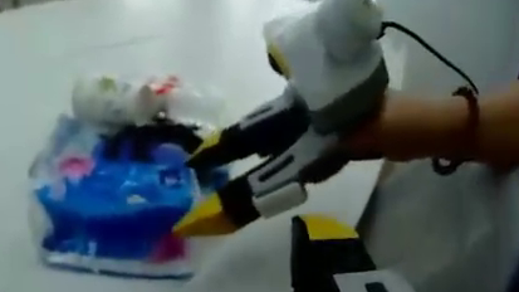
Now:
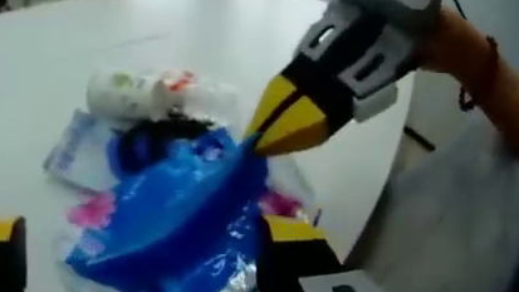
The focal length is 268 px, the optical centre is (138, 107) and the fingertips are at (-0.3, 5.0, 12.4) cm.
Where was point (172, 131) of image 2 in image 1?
[158, 135]
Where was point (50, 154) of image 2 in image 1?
[35, 159]
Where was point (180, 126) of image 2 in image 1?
[166, 130]
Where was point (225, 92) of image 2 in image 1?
[212, 96]
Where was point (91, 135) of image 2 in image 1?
[76, 140]
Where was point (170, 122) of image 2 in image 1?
[155, 127]
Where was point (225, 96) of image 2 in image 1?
[212, 100]
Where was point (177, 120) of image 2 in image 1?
[163, 124]
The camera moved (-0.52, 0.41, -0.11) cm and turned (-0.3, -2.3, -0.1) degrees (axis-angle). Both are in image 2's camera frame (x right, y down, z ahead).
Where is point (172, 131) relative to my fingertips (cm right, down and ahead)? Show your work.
In image 1: (158, 135)
Lens distortion: small
With the camera's turn undone = (158, 135) rotated by (0.3, 2.3, 0.1) degrees = (169, 134)
Disparity in x = 169 - 172 = -3 px, too small to triangulate
Depth by eye: about 31.8 cm
Right of the camera = (x - centre x) * depth / focal length = (172 - 138) * 31.8 / 268 = 4.0 cm
Down from the camera = (y - centre y) * depth / focal length = (131 - 107) * 31.8 / 268 = 2.8 cm
Offset = (right, down, depth) - fingertips = (4.0, 2.8, 31.8) - (-0.3, 5.0, 12.4) = (4.3, -2.2, 19.4) cm
Would the fingertips close on that exact spot? no
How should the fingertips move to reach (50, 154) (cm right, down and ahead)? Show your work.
In image 1: (35, 159)
Lens distortion: small
With the camera's turn undone = (35, 159) rotated by (0.3, 2.3, 0.1) degrees = (47, 157)
Disparity in x = 47 - 50 = -3 px, too small to triangulate
Depth by eye: about 27.6 cm
Right of the camera: about -9.5 cm
Down from the camera: about 5.1 cm
Offset = (right, down, depth) - fingertips = (-9.5, 5.1, 27.6) - (-0.3, 5.0, 12.4) = (-9.2, 0.1, 15.2) cm
Would the fingertips close on that exact spot? no
